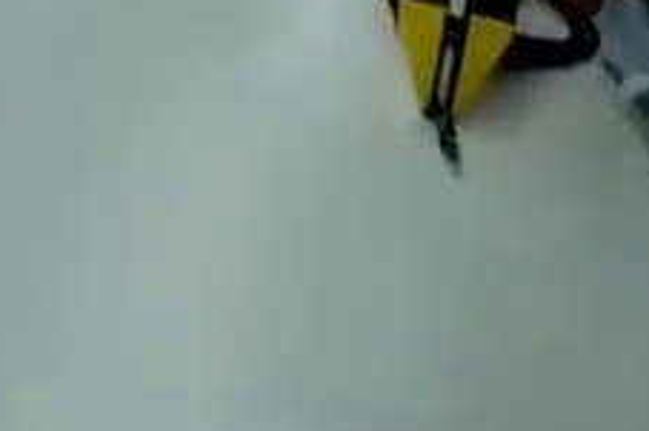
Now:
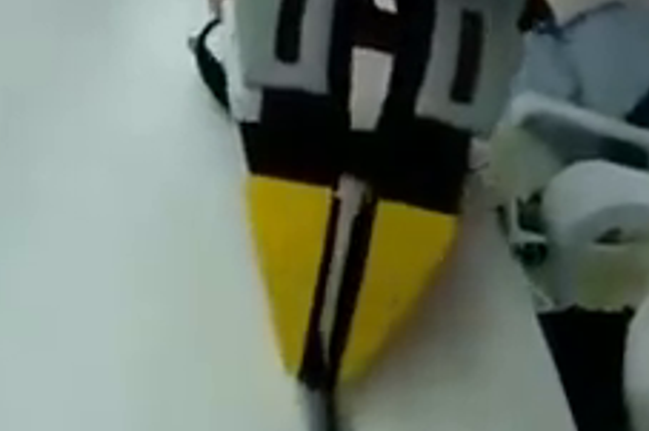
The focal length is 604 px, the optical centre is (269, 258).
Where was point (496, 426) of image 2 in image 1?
[634, 262]
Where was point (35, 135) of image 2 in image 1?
[258, 43]
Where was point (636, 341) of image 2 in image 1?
out of view
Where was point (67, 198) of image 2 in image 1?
[299, 87]
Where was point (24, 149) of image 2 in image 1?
[252, 52]
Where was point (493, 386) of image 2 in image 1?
[631, 238]
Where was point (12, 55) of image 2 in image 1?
out of view
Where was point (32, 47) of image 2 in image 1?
out of view
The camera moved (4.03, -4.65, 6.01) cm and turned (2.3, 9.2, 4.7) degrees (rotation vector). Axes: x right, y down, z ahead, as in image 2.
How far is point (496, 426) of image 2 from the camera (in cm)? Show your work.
In image 1: (634, 262)
Lens distortion: too large to triangulate
Depth by eye ≈ 15.4 cm
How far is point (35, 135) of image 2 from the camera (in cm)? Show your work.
In image 1: (258, 43)
Lens distortion: too large to triangulate
Depth by eye ≈ 25.6 cm
